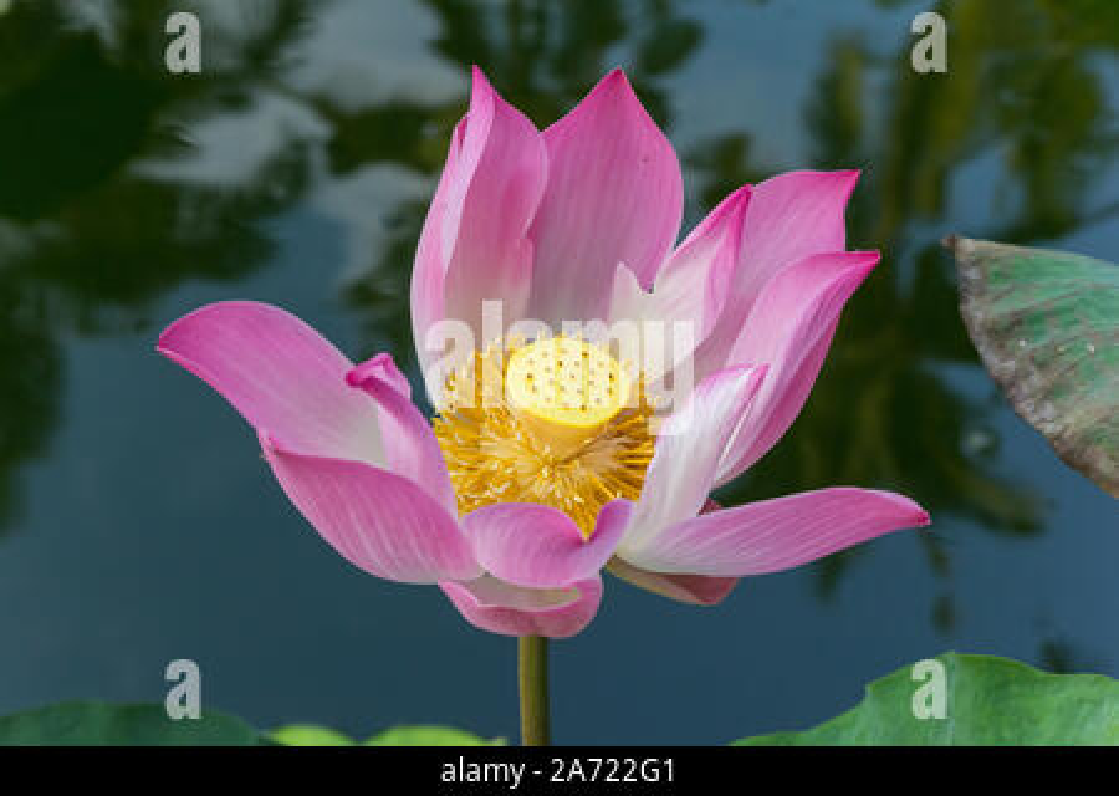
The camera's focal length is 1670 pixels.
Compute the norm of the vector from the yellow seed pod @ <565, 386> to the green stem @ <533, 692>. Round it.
8 cm
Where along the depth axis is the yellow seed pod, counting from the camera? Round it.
42 cm
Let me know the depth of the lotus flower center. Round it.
43 cm
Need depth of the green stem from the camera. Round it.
39 cm
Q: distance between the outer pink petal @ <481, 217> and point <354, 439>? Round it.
7 cm
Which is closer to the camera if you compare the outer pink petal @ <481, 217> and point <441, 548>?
point <441, 548>
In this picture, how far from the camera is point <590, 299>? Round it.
46 cm
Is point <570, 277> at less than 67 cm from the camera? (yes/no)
yes
